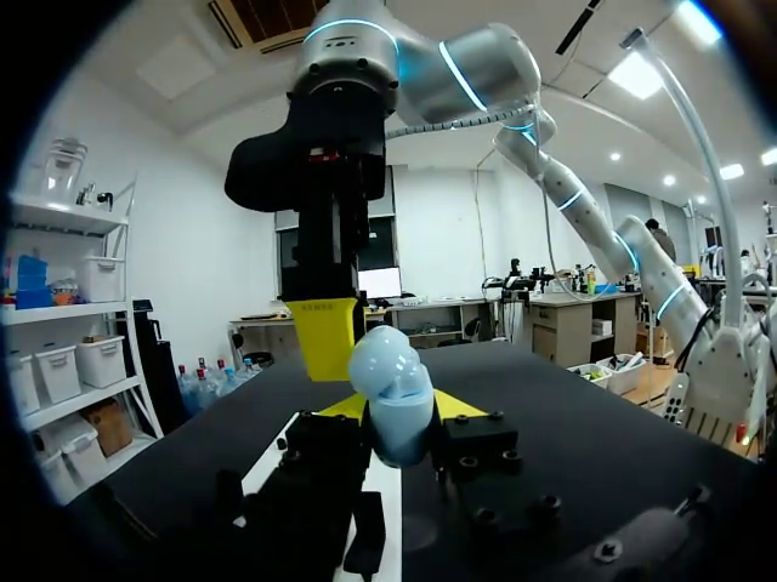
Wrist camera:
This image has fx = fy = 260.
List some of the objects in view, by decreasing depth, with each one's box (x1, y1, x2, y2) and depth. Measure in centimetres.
1. computer monitor: [358, 268, 402, 298], 292.1 cm
2. black office chair: [232, 332, 274, 369], 211.0 cm
3. grey desk: [528, 292, 641, 367], 146.6 cm
4. plastic water bottle: [219, 367, 240, 398], 135.0 cm
5. white plastic storage bin: [568, 364, 612, 389], 133.6 cm
6. plastic water bottle: [197, 367, 219, 410], 126.0 cm

